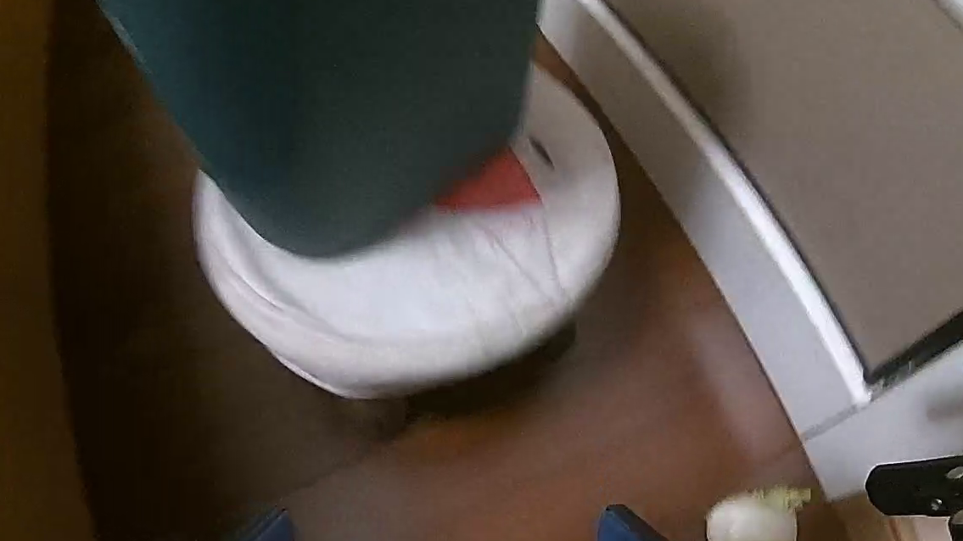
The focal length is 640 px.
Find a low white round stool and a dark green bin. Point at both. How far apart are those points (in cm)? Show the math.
Low white round stool: at (420, 292), depth ≈ 35.5 cm
Dark green bin: at (318, 13), depth ≈ 20.9 cm
Offset in the image plane ≈ 9.8 cm
Depth offset = 35.5 - 20.9 = 14.6 cm
Total distance = √(offset in the image plane² + depth offset²) = √(9.8² + 14.6²) = 17.6 cm
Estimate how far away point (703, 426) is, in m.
0.512
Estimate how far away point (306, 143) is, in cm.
27.6
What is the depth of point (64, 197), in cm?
59.1
